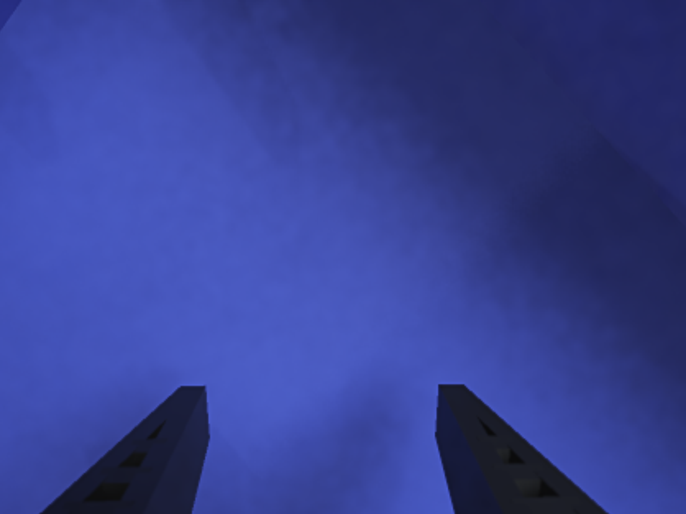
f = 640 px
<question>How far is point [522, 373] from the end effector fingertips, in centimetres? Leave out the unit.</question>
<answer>5.2</answer>
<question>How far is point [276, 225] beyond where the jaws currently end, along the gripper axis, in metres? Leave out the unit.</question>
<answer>0.028</answer>
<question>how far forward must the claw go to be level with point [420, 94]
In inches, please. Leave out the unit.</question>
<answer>1.1</answer>
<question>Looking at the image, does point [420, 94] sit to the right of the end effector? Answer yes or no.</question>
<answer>yes</answer>
